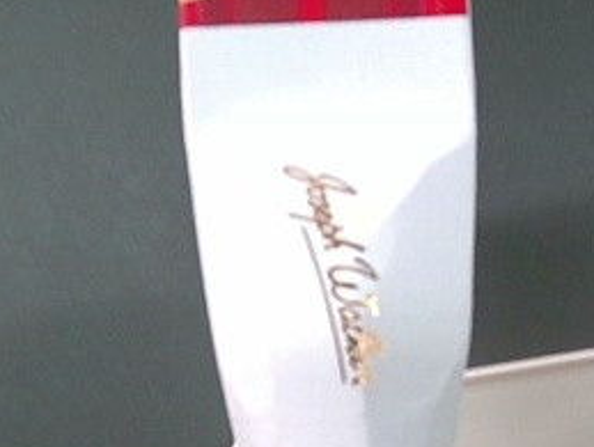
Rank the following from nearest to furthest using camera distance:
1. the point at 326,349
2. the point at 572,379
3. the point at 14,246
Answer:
1. the point at 326,349
2. the point at 572,379
3. the point at 14,246

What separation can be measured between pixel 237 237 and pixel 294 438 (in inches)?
1.16

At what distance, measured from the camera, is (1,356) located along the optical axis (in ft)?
1.17

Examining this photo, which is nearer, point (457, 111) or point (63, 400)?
point (457, 111)

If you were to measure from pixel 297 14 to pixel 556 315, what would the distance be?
23.4cm

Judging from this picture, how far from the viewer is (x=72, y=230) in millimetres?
356

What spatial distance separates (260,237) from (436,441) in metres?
0.04

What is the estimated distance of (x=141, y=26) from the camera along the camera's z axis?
36.0 cm

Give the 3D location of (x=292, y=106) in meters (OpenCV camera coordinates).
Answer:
(0.000, -0.016, 0.131)

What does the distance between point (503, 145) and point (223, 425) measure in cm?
15.3

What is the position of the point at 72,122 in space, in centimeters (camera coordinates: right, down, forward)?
(-8.3, -3.6, 35.9)

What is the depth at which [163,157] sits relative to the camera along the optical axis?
35.5 centimetres

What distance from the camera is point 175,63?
0.36 m

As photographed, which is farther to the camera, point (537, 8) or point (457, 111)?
point (537, 8)

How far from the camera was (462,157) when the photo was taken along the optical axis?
0.13 meters

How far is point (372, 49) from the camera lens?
13.2cm

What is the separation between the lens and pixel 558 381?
0.33m

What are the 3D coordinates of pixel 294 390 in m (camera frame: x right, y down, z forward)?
(0.000, 0.023, 0.123)

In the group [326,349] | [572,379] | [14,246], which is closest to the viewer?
[326,349]

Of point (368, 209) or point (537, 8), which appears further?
point (537, 8)

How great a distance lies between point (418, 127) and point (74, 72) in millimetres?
255

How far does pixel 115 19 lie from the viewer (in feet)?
1.19

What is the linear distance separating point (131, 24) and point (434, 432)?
0.888 ft
